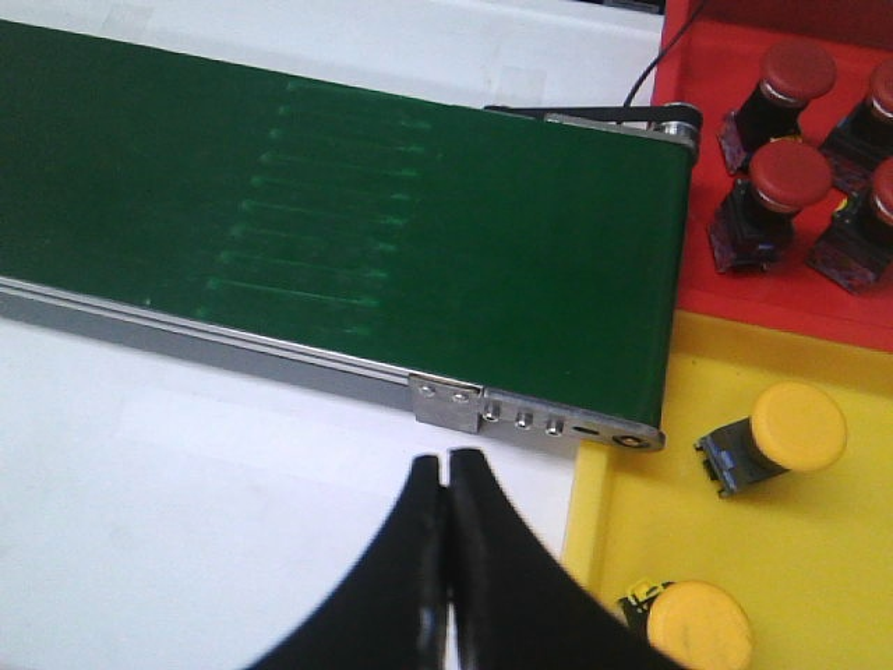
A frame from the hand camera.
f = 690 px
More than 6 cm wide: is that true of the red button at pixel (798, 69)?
nope
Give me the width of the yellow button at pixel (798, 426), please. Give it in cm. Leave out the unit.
3.7
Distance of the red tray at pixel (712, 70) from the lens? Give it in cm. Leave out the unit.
45.9
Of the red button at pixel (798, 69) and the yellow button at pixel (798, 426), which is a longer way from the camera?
red button
